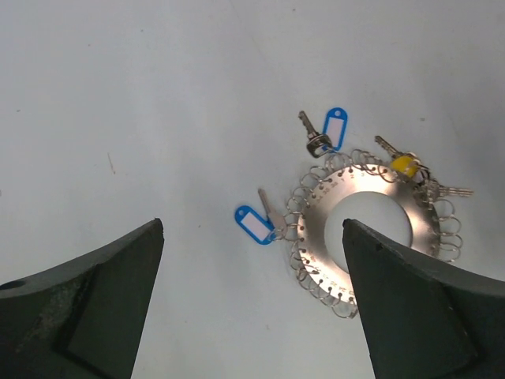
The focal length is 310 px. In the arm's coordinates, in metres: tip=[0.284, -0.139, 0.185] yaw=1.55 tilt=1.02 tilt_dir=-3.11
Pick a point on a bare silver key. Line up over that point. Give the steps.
Bare silver key: at (278, 220)
Where the gripper would land: (268, 231)
Gap right in the picture ~ 0.010 m
Gap up in the picture ~ 0.011 m
Picture right, in the arm's axes = (cos(yaw), sin(yaw)) = (cos(1.55), sin(1.55)) = (0.021, 1.000)
Picture up, in the arm's axes = (-sin(yaw), cos(yaw)) = (-1.000, 0.021)
Move = gap right * picture right + gap up * picture up = 0.010 * (0.021, 1.000) + 0.011 * (-1.000, 0.021) = (-0.011, 0.010) m
Target = tip + move = (0.284, -0.139) + (-0.011, 0.010) = (0.273, -0.129) m
Length of the move = sqrt((-0.011)**2 + 0.010**2) = 0.015 m
Lined up already (within 0.02 m)? 0.015 < 0.02, so yes
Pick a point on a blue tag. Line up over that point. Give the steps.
Blue tag: at (335, 122)
Where the gripper would land: (268, 231)
Gap right in the picture ~ 0.073 m
Gap up in the picture ~ 0.112 m
Picture right, in the arm's axes = (cos(yaw), sin(yaw)) = (cos(1.55), sin(1.55)) = (0.021, 1.000)
Picture up, in the arm's axes = (-sin(yaw), cos(yaw)) = (-1.000, 0.021)
Move = gap right * picture right + gap up * picture up = 0.073 * (0.021, 1.000) + 0.112 * (-1.000, 0.021) = (-0.110, 0.075) m
Target = tip + move = (0.284, -0.139) + (-0.110, 0.075) = (0.174, -0.064) m
Length of the move = sqrt((-0.110)**2 + 0.075**2) = 0.133 m
Lined up already (within 0.02 m)? 0.133 >= 0.02, so no
